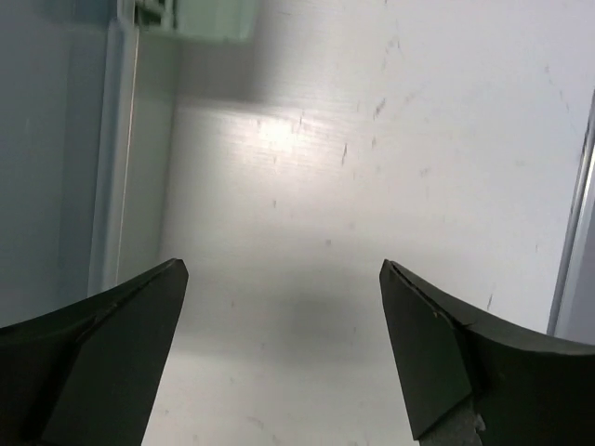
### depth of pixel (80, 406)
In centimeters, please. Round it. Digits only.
8

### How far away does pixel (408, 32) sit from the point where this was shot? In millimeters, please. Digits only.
268

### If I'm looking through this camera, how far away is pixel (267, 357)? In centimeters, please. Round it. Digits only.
29

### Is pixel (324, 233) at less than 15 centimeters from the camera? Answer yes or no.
No

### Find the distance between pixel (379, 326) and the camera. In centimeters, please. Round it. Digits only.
29

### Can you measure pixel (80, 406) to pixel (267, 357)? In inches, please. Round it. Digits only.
9

